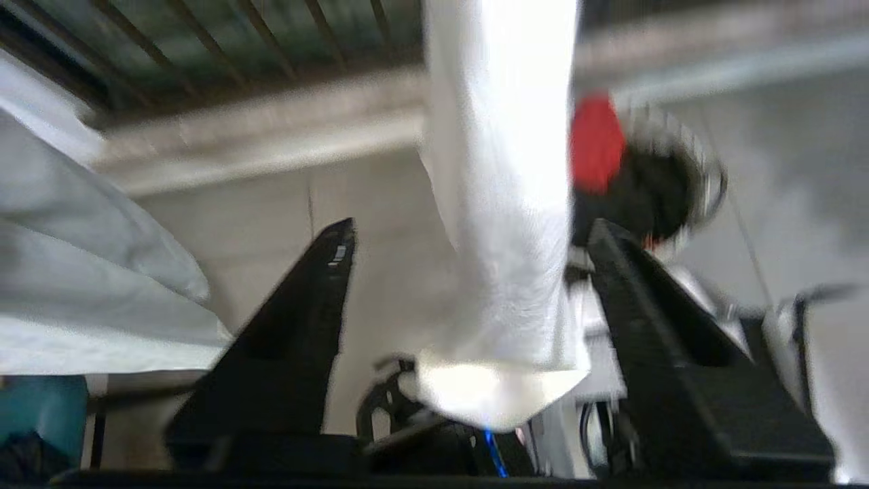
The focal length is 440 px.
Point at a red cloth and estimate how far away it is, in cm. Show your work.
Pixel: (595, 128)
Endpoints: (597, 95), (597, 193)
Size in the image = 193 - 95 = 98 px
Physical size: about 19.9 cm
Distance = focal length * physical size / size in the image = 440 * 19.9 / 98 = 89.3 cm
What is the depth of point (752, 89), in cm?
122.2
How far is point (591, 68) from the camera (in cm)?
106.0
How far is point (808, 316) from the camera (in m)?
0.298
